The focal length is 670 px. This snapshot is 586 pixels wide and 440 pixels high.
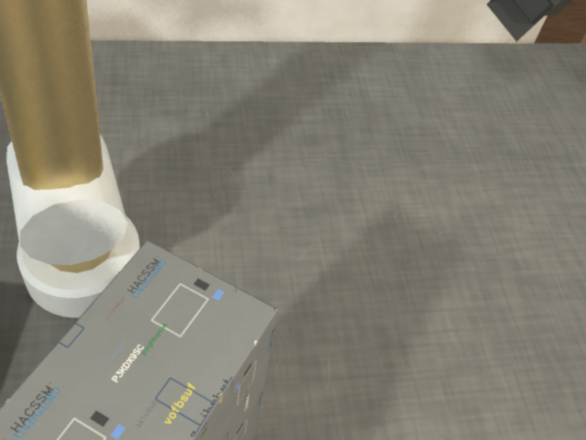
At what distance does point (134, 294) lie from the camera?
25.0cm

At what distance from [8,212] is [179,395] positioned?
14.00 inches

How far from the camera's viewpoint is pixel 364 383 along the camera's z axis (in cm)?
47.0

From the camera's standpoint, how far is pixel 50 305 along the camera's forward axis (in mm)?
463

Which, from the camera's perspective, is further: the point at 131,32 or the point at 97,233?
the point at 131,32

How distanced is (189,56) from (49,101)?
341 millimetres

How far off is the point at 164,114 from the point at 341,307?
0.247 metres

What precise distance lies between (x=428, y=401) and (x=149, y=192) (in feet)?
0.899

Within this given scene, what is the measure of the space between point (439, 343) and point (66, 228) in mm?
277

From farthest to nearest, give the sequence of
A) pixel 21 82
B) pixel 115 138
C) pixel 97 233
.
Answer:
pixel 115 138, pixel 97 233, pixel 21 82

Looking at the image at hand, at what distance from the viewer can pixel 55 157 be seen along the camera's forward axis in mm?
369

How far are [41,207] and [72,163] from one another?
0.032 m

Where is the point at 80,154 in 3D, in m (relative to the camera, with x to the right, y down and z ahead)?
(-0.120, -0.037, 0.376)

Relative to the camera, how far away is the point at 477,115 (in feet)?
2.154

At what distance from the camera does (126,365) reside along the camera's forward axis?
0.762 ft

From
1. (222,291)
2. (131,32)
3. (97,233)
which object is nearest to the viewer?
(222,291)

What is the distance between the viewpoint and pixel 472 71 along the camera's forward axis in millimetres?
698

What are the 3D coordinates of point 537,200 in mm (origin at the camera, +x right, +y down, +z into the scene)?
(218, -18, 596)

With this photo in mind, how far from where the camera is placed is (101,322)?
0.241m

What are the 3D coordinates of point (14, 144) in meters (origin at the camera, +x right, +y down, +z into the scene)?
(-0.155, -0.042, 0.372)

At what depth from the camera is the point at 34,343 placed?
46.0cm

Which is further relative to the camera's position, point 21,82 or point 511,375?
point 511,375
